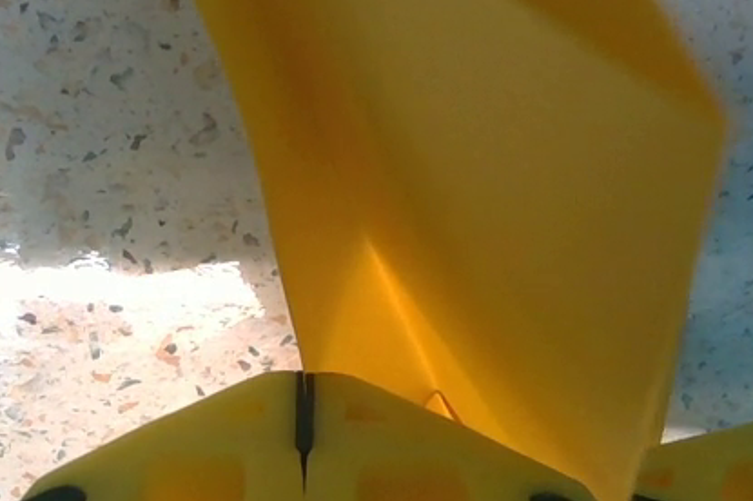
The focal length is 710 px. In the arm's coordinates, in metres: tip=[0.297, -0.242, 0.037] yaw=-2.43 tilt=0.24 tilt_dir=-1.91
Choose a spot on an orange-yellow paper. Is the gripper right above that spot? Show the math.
Orange-yellow paper: at (485, 124)
Where the gripper would land: (275, 306)
Gap right in the image ≈ 0.034 m
Gap up in the image ≈ 0.030 m
Image right, in the arm's axes = (cos(yaw), sin(yaw)) = (cos(-2.43), sin(-2.43)) = (-0.757, -0.653)
Image up, in the arm's axes = (-sin(yaw), cos(yaw)) = (0.653, -0.757)
Move = gap right × image right + gap up × image up = 0.034 × (-0.757, -0.653) + 0.030 × (0.653, -0.757) = (-0.006, -0.045) m
Target = tip + move = (0.297, -0.242) + (-0.006, -0.045) = (0.291, -0.287) m
Length of the move = √((-0.006)² + (-0.045)²) = 0.045 m
Lined up (within 0.02 m)? 0.045 ≥ 0.02, so no
